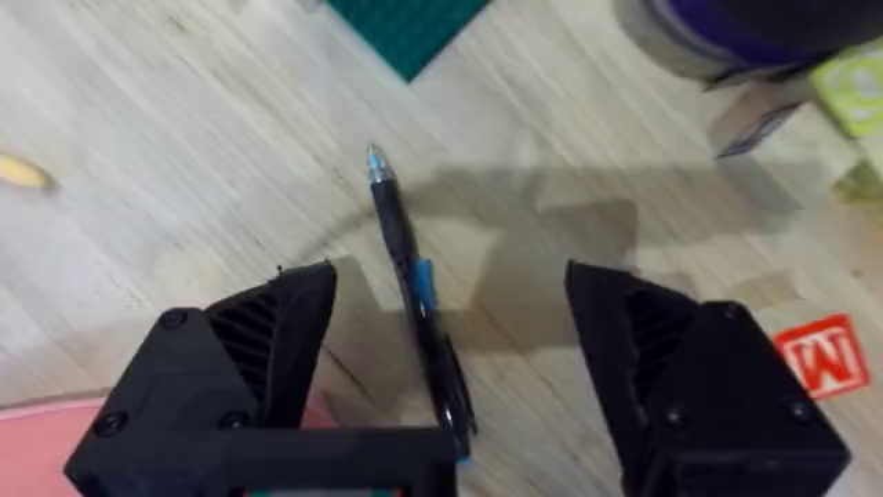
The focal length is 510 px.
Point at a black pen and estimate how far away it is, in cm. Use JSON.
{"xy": [451, 405], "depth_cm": 22.1}
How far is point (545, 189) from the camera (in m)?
0.224
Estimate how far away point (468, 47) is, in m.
0.223
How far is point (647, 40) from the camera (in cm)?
20.9
